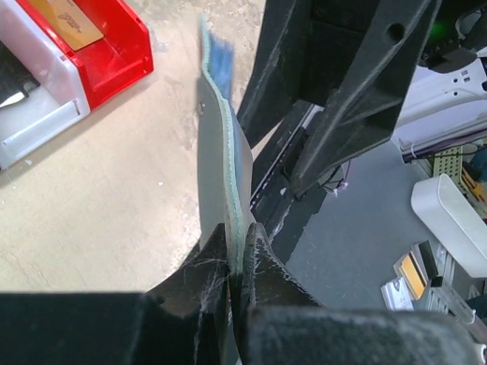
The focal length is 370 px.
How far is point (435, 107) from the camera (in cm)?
54.1
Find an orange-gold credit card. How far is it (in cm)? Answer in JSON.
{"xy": [55, 6], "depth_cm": 49.7}
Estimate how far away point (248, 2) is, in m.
0.761
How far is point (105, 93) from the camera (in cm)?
47.5
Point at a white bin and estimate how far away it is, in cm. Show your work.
Location: (438, 202)
Opposite edges: (442, 244), (477, 216)
Span in the image = √((477 - 442)² + (244 - 216)²) = 45 px
Real span ≈ 11.4 cm
Depth = focal length × real span / span in the image = 370 × 11.4 / 45 = 93.7 cm
